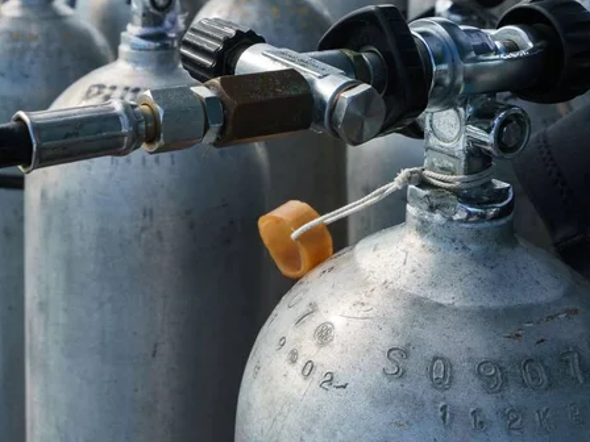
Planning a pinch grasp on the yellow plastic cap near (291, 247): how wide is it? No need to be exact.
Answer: 3 centimeters.
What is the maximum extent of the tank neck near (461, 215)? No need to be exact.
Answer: 4 centimeters.
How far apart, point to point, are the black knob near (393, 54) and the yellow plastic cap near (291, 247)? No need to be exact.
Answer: 17 centimeters.
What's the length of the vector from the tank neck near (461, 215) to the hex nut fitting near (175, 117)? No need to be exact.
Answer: 14 centimeters.
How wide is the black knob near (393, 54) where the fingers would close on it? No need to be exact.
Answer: 5 centimeters.
